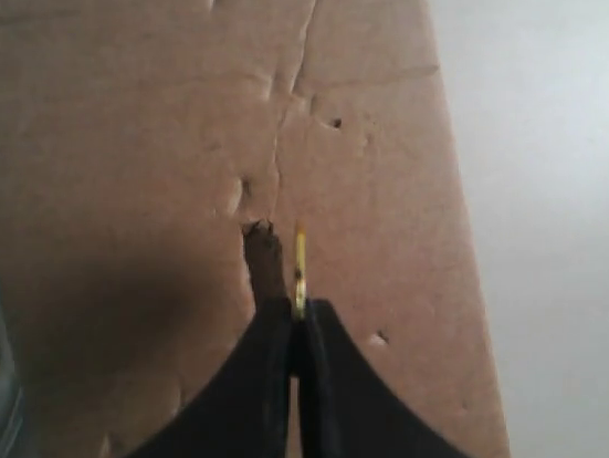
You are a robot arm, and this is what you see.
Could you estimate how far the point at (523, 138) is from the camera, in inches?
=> ~11.6 in
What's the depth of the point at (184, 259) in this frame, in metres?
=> ~0.145 m
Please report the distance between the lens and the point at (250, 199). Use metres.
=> ~0.150 m
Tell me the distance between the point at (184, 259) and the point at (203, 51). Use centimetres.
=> ~5.5 cm
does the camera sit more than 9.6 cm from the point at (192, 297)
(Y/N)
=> Y
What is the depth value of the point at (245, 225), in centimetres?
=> ~15.0 cm
